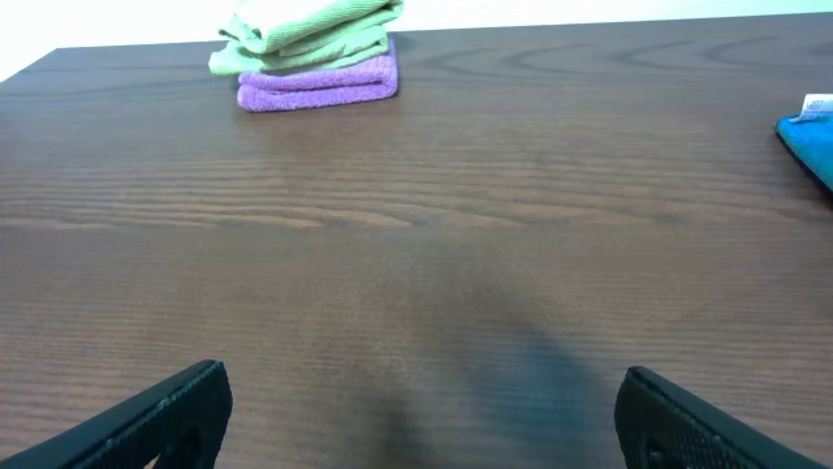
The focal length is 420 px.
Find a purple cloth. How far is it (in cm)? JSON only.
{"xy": [362, 82], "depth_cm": 40.4}
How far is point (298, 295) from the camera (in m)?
0.25
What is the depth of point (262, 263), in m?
0.27
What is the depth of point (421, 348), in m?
0.22
